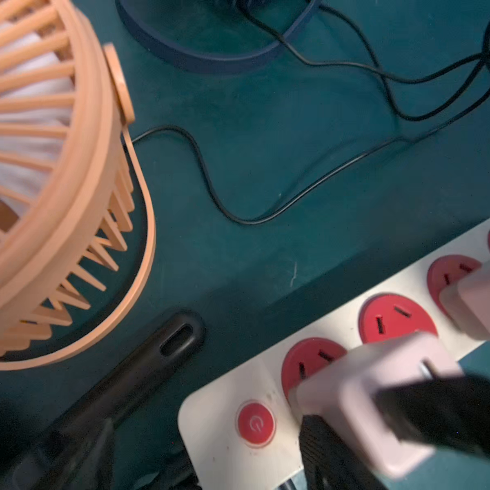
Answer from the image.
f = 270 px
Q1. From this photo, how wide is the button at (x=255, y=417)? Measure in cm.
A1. 1.8

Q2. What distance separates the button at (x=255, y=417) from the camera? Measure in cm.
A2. 13.4

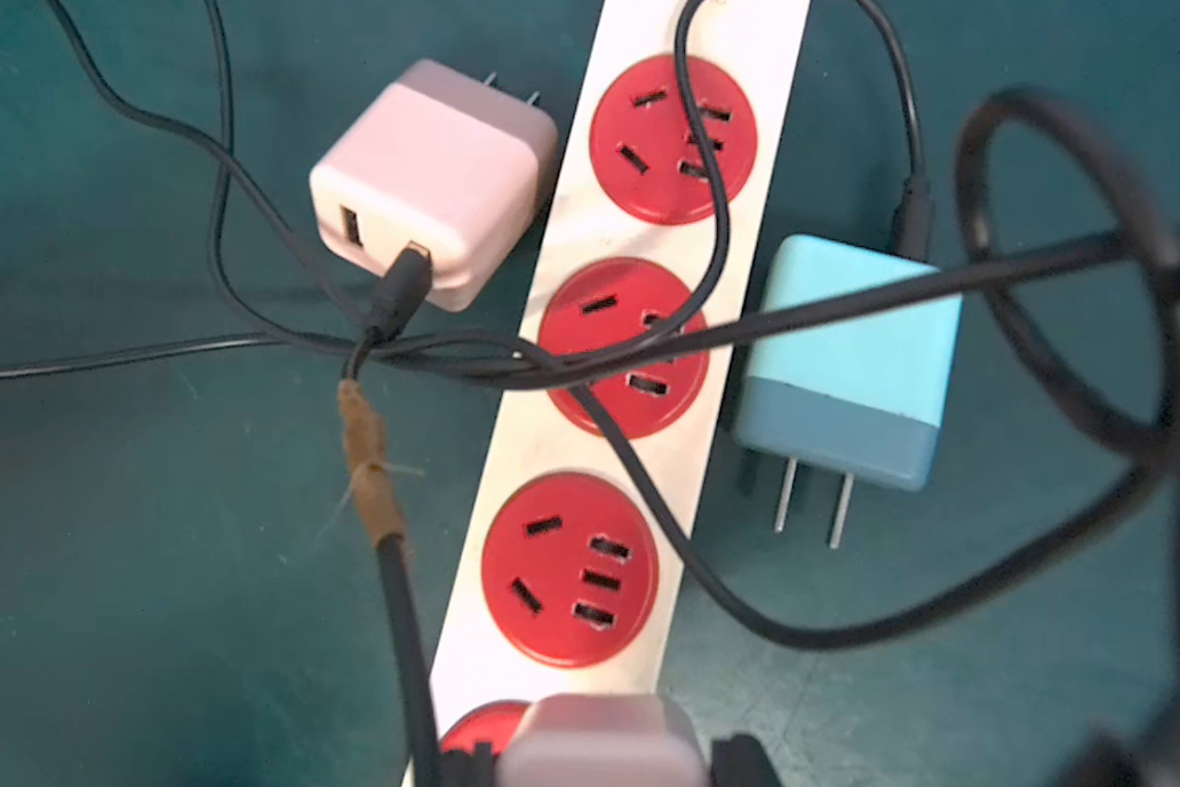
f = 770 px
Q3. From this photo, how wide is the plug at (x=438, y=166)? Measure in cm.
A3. 4.9

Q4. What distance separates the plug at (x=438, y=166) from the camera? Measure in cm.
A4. 18.4

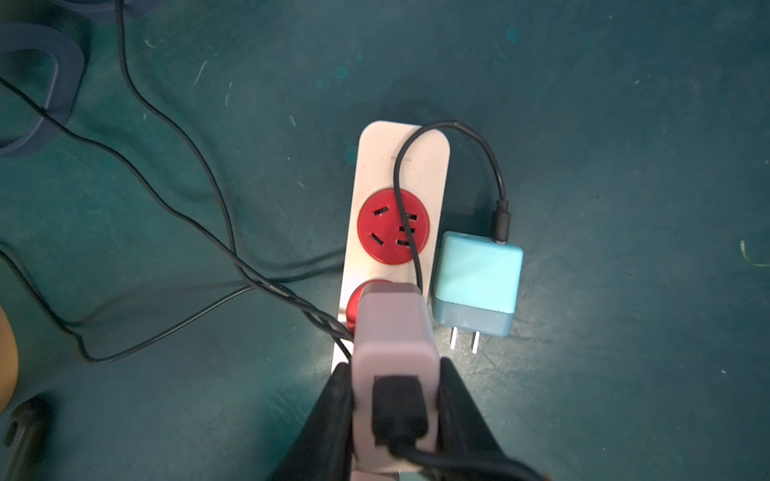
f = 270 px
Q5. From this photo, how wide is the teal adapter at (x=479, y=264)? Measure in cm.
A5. 4.3

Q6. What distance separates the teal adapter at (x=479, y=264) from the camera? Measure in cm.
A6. 14.3

